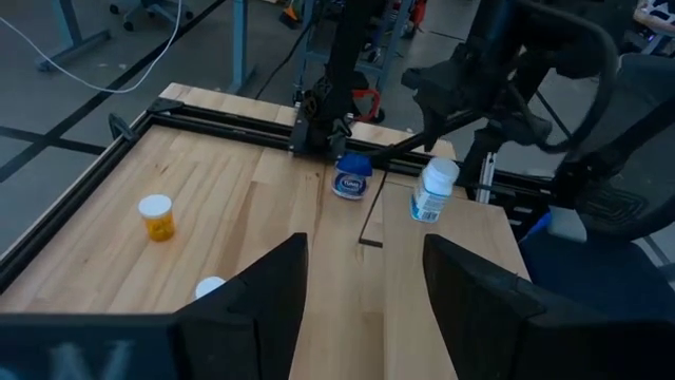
Q1. Is the sign of range_to(the blue-capped bottle at pixel 352,175) minus range_to(the small white bottle at pixel 437,179) positive or negative?
A1. positive

Q2. Would the white cap at pixel 155,204 have to move rightward in the picture to reach its centre?
A2. yes

Q3. If the small white bottle at pixel 437,179 and the blue-capped bottle at pixel 352,175 were lined up directly in front of the lens without changing how far each is from it, which would stay fully visible, the small white bottle at pixel 437,179 or the blue-capped bottle at pixel 352,175?
A3. the small white bottle

Q4. From the camera's view, the space between the small white bottle at pixel 437,179 and the white cap at pixel 155,204 lies on which side of the white cap at pixel 155,204, right or left?
A4. right

